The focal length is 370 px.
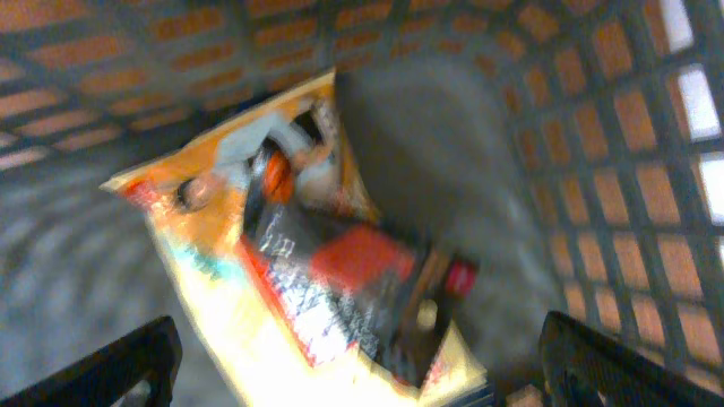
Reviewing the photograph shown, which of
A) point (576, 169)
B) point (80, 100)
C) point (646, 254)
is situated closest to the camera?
point (80, 100)

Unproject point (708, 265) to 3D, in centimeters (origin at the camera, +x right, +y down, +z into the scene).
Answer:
(14.7, 2.6, 15.4)

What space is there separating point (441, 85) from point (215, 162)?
0.15 metres

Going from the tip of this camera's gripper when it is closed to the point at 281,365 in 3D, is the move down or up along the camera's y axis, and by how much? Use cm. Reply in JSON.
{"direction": "down", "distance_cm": 5.4}

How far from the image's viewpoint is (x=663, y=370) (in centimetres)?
6.4

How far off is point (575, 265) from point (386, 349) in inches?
5.08

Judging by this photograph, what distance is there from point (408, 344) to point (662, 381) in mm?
138

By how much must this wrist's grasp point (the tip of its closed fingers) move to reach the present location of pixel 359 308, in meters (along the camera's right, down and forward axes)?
(-0.001, 0.018, 0.086)

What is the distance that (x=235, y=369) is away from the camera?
199 millimetres

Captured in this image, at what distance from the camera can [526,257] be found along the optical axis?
24.4cm

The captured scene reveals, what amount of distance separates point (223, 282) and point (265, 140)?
7.8 centimetres

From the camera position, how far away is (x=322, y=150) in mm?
191

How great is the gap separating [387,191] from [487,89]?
91 millimetres

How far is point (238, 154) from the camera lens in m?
0.19

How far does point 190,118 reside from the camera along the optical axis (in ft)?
0.65

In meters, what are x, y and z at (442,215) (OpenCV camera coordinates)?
(0.052, 0.007, 0.238)

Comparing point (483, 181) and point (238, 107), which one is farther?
point (483, 181)

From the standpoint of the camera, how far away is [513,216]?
0.24 meters

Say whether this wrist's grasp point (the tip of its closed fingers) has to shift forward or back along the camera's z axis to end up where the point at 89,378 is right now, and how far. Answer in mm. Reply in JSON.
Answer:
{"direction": "back", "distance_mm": 30}

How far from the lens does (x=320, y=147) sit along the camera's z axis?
190mm

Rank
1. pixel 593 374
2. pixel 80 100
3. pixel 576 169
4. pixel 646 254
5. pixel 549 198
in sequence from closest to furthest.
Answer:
pixel 593 374
pixel 80 100
pixel 646 254
pixel 576 169
pixel 549 198

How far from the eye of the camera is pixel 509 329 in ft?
0.81

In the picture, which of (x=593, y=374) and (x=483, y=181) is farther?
(x=483, y=181)

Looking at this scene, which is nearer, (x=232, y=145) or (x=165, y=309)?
(x=232, y=145)

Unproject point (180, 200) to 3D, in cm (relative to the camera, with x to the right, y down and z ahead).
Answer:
(-9.4, -0.2, 18.8)

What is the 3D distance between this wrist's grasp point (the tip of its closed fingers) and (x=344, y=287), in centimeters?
8.2

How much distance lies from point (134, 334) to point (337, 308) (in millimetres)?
114
